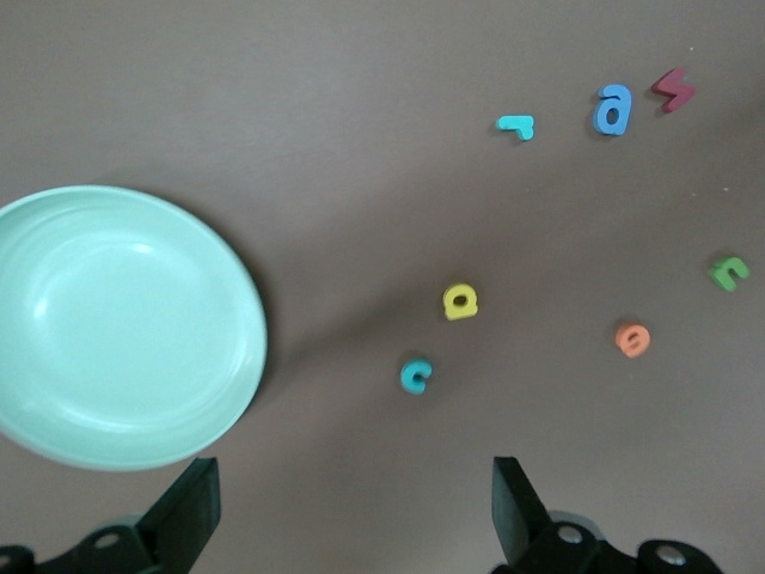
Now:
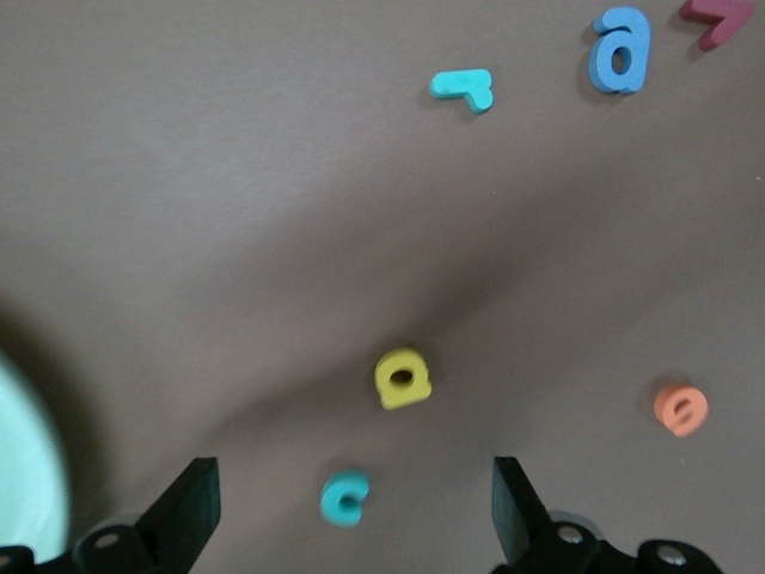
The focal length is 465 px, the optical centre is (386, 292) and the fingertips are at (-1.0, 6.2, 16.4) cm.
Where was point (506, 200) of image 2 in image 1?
[534, 196]
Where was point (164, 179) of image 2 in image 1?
[323, 156]
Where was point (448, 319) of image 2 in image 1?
[492, 267]
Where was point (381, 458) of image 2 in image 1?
[441, 352]
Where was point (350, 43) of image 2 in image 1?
[451, 93]
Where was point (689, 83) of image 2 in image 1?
[653, 132]
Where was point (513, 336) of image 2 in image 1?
[531, 282]
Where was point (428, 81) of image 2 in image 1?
[495, 120]
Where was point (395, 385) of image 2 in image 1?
[455, 305]
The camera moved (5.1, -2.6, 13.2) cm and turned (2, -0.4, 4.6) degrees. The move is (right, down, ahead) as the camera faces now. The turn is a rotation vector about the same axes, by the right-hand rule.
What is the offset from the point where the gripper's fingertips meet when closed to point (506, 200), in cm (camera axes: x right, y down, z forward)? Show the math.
Match in image 1: (534, 196)
Lens distortion: small
Without the rotation = (534, 196) rotated by (-2, 0.4, -4.6) degrees = (529, 201)
Disparity in x = 529 - 506 = 23 px
Pixels from centre = 529 - 386 = 143 px
Depth = (focal length * move right - pixels from centre * move ahead) / disparity = (465 * 5.1 - 143 * 13.2) / 23 = (2371.5 - 1887.6) / 23 = 483.9 / 23 = 21.0 cm
Right of the camera = (x - centre x) * depth / focal length = (506 - 386) * 21.0 / 465 = 5.4 cm
Down from the camera = (y - centre y) * depth / focal length = (200 - 292) * 21.0 / 465 = -4.2 cm
From the fingertips = (right, down, depth) - fingertips = (5.4, -4.2, 21.0) - (-1.0, 6.2, 16.4) = (6.4, -10.4, 4.6) cm
Would closing now pinch that exact spot? no
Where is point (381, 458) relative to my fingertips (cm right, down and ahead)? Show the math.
Match in image 1: (441, 352)
Lens distortion: small
Without the rotation = (441, 352) rotated by (-2, 0.4, -4.6) degrees = (450, 364)
Disparity in y = 364 - 458 = -94 px
Pixels from centre = 364 - 292 = 72 px
Depth = (focal length * move down - pixels from centre * move ahead) / disparity = (465 * (-2.6) - 72 * 13.2) / (-94) = (-1209 - 950.4) / (-94) = -2159.4 / (-94) = 23.0 cm
Right of the camera = (x - centre x) * depth / focal length = (381 - 386) * 23.0 / 465 = -0.2 cm
Down from the camera = (y - centre y) * depth / focal length = (458 - 292) * 23.0 / 465 = 8.2 cm
From the fingertips = (right, down, depth) - fingertips = (-0.2, 8.2, 23.0) - (-1.0, 6.2, 16.4) = (0.8, 2.0, 6.6) cm
Would closing now pinch that exact spot? no
